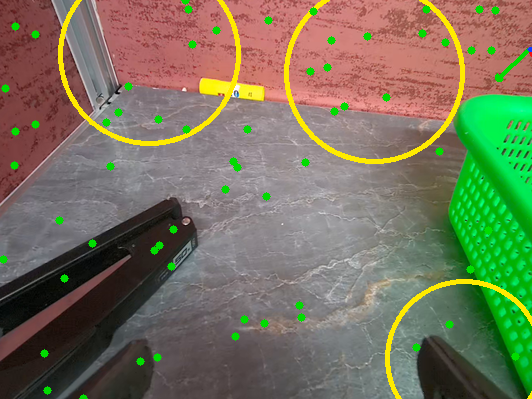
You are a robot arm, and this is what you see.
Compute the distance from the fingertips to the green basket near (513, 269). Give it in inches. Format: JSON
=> {"result_in": 6.5}
